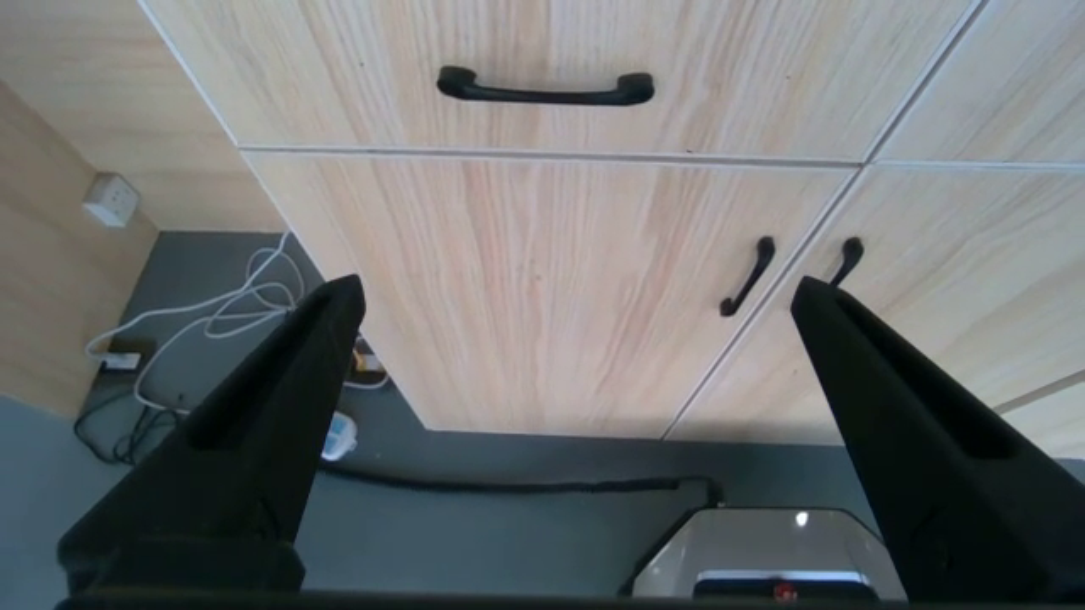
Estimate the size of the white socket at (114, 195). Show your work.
Real size ≈ 9.5 cm
Edge pixels: (100, 221), (124, 178)
Size in pixels = √((124 - 100)² + (221 - 178)²) = 49 px
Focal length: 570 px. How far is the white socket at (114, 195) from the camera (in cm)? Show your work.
Depth = focal length · real size / size in pixels = 570 · 9.5 / 49 = 110.5 cm
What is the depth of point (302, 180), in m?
0.422
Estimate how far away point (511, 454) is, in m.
1.048
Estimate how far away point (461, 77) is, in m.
0.329
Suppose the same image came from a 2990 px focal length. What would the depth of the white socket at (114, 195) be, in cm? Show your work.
Depth = focal length · real size / size in pixels = 2990 · 9.5 / 49 = 579.7 cm
